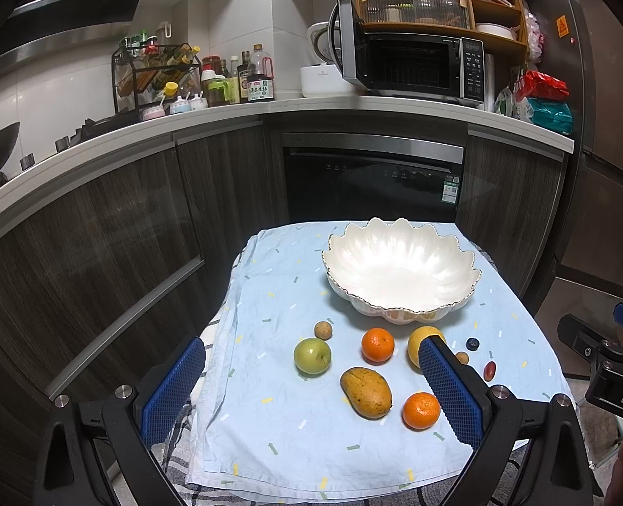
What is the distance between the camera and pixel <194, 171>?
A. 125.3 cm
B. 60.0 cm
B. 60.0 cm
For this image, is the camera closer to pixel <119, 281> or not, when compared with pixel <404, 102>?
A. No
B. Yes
B. Yes
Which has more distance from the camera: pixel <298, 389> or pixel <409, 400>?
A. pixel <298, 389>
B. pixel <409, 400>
A. pixel <298, 389>
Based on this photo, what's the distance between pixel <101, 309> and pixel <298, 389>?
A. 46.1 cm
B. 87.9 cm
A. 46.1 cm
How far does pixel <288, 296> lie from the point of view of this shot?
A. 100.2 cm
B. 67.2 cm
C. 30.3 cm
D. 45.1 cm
D. 45.1 cm
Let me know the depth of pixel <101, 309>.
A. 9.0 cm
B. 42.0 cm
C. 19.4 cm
B. 42.0 cm
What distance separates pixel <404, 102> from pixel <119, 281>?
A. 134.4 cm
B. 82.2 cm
B. 82.2 cm
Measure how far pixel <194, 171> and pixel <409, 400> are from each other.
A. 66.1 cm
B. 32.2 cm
A. 66.1 cm
